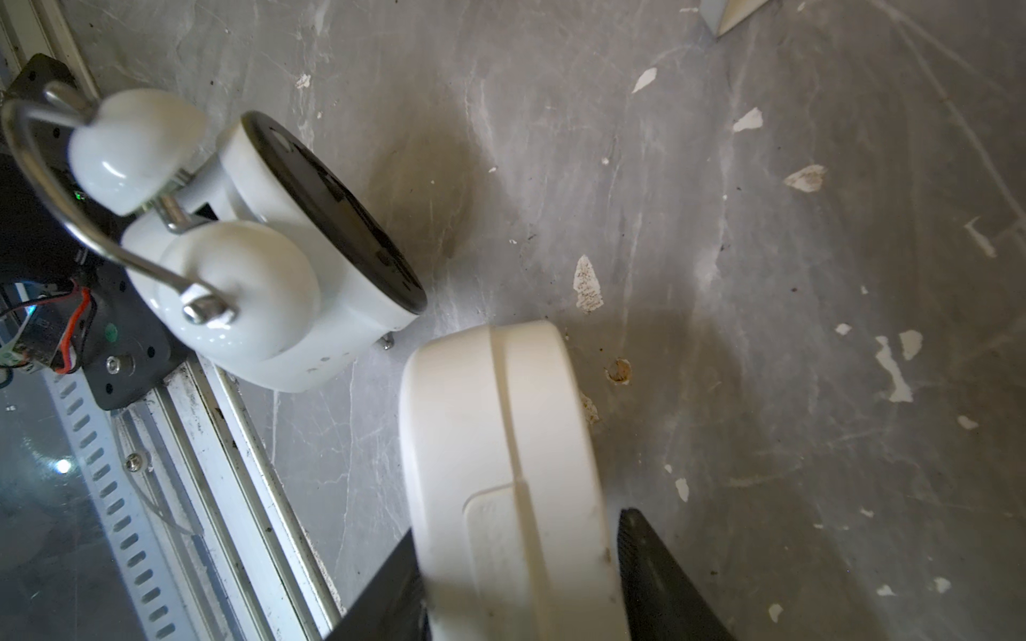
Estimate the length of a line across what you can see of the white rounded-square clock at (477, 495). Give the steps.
Physical size ≈ 3.8 cm
Endpoints: (408, 507), (598, 476)
Size in the image = sqrt((598 - 408)^2 + (507 - 476)^2) = 193 px
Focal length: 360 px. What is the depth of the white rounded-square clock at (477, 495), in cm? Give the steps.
Depth = focal length * physical size / size in the image = 360 * 3.8 / 193 = 7.1 cm
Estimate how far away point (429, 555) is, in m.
0.069
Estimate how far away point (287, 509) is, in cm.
19.5
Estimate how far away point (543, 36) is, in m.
0.156
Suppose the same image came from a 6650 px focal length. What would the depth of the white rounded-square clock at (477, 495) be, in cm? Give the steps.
Depth = focal length * physical size / size in the image = 6650 * 3.8 / 193 = 130.9 cm
